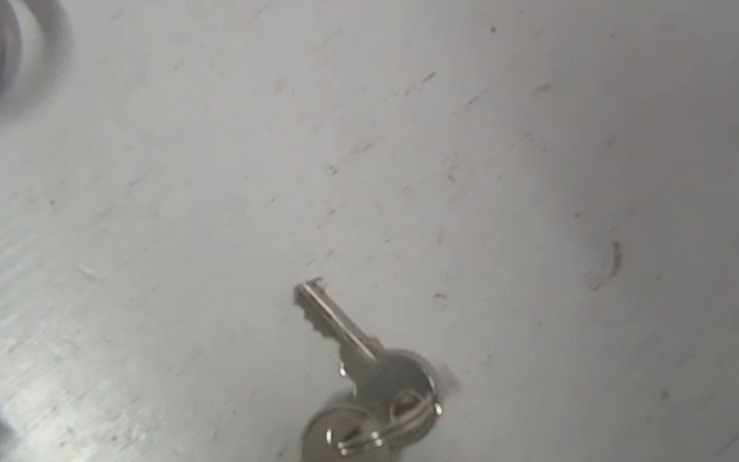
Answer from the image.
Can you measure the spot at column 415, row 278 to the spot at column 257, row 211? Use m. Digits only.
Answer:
0.029
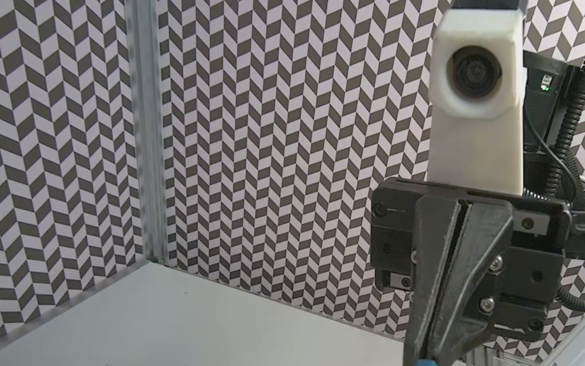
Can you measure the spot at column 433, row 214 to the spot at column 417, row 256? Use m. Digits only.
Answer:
0.026
